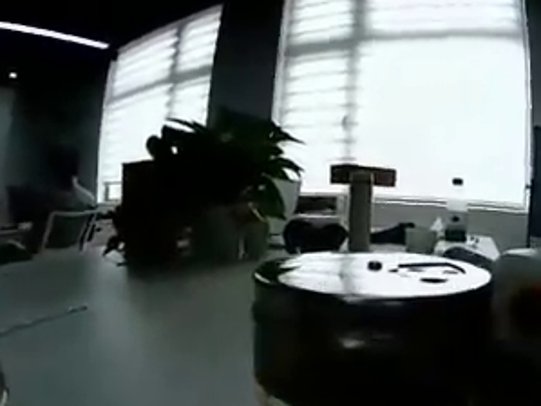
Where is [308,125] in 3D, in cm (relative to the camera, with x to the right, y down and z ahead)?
(24.9, -54.6, 266.9)

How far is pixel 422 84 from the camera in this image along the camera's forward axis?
7.426 feet

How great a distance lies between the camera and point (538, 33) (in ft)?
5.931

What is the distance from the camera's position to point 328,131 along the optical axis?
8.506 ft

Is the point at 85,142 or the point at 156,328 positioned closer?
the point at 156,328

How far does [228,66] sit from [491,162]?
208.7cm

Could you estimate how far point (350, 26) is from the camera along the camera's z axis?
99.91 inches

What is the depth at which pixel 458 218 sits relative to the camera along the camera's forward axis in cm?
98.3

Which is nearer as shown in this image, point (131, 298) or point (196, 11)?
point (131, 298)

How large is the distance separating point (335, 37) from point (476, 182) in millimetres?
1443

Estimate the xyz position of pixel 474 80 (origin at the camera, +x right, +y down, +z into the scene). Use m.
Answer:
(1.216, -0.833, 2.082)

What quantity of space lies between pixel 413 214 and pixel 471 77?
0.982 meters

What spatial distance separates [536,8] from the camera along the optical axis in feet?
5.929

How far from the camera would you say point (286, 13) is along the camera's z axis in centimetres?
275.0

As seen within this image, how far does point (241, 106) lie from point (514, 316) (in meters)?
2.874

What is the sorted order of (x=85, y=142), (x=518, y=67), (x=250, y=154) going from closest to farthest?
(x=250, y=154), (x=518, y=67), (x=85, y=142)

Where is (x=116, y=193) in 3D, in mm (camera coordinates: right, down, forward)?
(-1622, -165, 3784)

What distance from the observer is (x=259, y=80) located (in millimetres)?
2798

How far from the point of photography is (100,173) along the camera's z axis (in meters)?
3.965

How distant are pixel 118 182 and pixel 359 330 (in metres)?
4.061

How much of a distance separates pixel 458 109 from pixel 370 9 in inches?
39.52

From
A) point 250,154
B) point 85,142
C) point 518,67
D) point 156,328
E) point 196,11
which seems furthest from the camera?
point 85,142

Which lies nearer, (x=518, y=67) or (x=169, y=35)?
(x=518, y=67)
